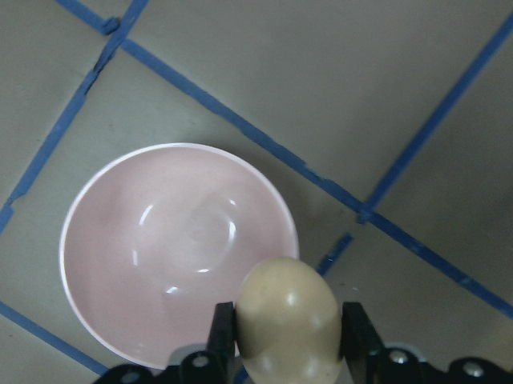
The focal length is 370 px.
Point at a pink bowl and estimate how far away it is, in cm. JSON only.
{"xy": [166, 231], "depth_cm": 30.6}
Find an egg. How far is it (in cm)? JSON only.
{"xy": [287, 311], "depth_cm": 14.8}
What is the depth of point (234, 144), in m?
0.31
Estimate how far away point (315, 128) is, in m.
0.31
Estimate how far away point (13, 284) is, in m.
0.32
